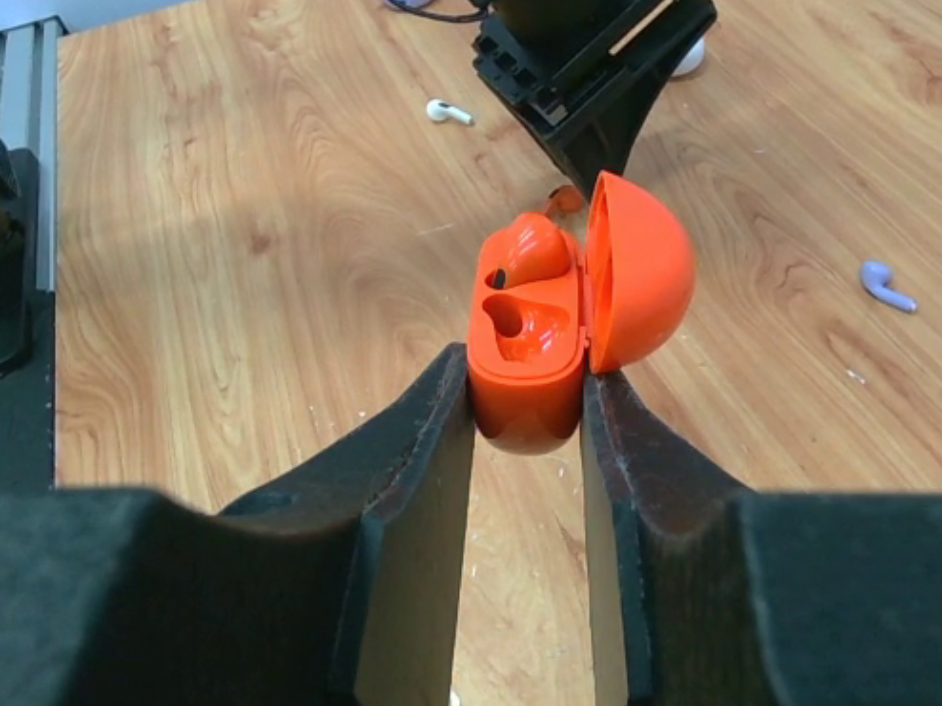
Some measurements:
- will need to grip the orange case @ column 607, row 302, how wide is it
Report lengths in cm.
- about 4.7 cm
